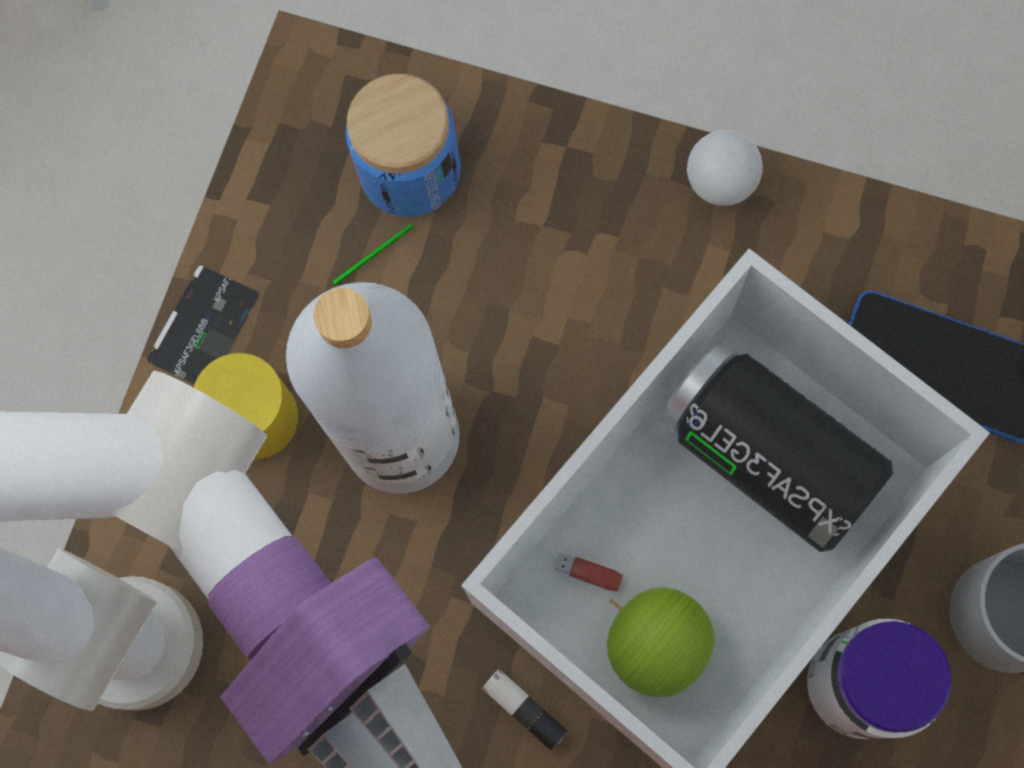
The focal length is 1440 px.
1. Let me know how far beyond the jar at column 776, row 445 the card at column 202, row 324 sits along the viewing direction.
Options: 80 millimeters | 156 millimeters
156 millimeters
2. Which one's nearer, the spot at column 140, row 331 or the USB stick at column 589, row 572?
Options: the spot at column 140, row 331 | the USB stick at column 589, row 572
the USB stick at column 589, row 572
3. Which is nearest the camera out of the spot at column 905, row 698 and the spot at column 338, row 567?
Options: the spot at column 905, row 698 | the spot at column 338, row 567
the spot at column 905, row 698
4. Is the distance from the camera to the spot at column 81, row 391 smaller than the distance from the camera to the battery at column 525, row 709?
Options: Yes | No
No
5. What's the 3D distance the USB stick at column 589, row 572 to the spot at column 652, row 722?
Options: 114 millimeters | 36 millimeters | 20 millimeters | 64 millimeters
114 millimeters
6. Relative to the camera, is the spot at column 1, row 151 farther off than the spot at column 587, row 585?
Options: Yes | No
Yes
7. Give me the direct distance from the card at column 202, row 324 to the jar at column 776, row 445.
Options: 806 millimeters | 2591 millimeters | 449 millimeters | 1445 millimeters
449 millimeters
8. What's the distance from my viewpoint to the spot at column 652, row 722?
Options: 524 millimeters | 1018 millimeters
1018 millimeters
